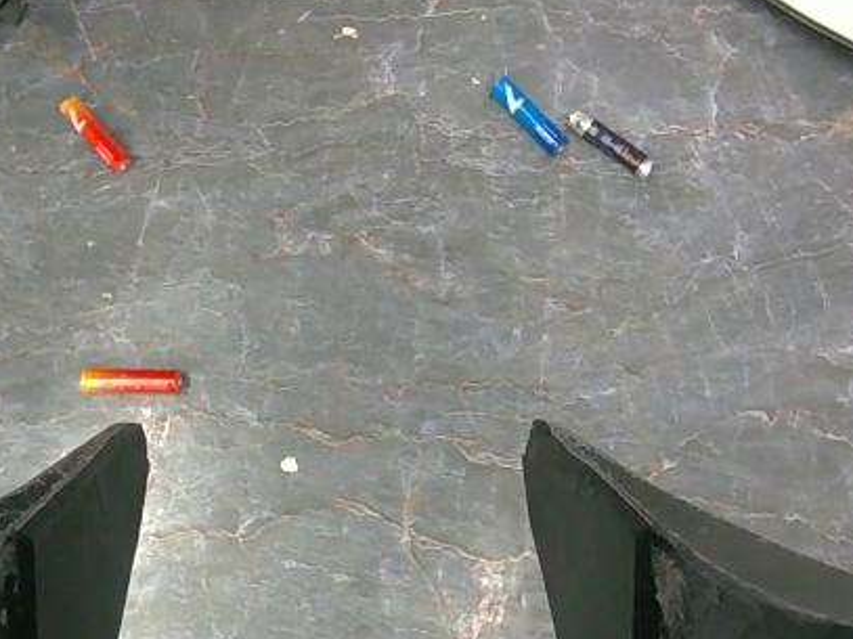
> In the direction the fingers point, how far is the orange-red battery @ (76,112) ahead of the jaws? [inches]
9.5
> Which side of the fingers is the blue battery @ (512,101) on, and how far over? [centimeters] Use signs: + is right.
+8.0
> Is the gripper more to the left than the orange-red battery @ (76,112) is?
no
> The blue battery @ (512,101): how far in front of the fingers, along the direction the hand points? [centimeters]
23.2
